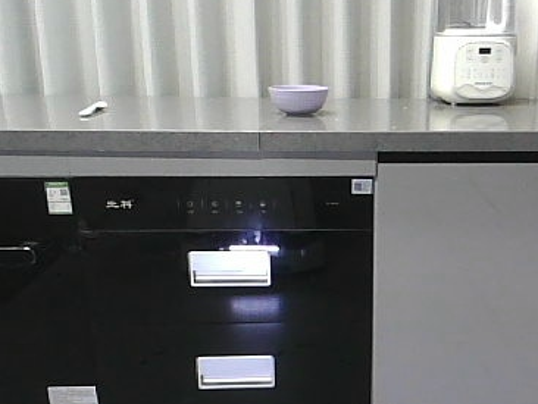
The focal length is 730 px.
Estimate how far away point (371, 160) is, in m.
1.427
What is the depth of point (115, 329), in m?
1.521
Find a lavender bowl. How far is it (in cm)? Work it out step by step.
Position in the image: (294, 99)
Edge pixels: (272, 99), (324, 99)
Size in pixels = 324 - 272 = 52 px
Real size ≈ 11.1 cm
Distance = focal length · real size / size in pixels = 730 · 11.1 / 52 = 155.8 cm
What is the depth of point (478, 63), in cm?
177.6
